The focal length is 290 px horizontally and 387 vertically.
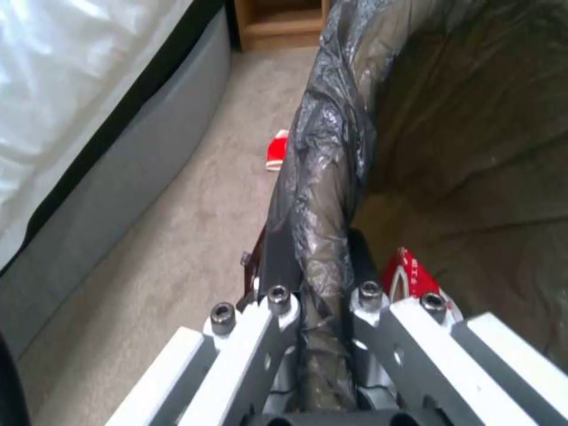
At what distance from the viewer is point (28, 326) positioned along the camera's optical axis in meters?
0.529

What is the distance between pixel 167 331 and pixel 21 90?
401 mm

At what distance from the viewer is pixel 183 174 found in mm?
922

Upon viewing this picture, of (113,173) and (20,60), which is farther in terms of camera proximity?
(113,173)

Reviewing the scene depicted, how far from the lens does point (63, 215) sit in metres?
0.553

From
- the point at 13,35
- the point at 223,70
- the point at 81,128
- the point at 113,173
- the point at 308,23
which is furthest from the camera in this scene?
the point at 308,23

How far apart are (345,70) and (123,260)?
75.3 centimetres

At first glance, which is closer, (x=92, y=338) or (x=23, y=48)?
(x=23, y=48)

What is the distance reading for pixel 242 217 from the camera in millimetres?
786

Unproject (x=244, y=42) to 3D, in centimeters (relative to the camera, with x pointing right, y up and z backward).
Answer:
(-18.5, 63.0, -139.4)

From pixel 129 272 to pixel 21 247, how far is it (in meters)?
0.244

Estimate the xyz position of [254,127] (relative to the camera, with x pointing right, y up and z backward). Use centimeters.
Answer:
(-9.9, 23.3, -101.4)

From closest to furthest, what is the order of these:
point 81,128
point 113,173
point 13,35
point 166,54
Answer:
point 13,35 < point 81,128 < point 113,173 < point 166,54

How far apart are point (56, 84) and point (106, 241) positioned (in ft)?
0.961

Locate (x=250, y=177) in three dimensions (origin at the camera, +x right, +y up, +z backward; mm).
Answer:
(-96, 89, -876)

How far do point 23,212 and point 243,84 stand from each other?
87.2 centimetres

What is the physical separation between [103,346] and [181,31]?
0.665 metres

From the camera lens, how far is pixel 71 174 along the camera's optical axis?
55.6 cm

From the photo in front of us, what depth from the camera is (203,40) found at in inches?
38.21

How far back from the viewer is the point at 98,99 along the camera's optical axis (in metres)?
0.576

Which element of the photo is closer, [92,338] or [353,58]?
[353,58]

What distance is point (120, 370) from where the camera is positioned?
56.5cm

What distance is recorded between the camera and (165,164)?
0.824m
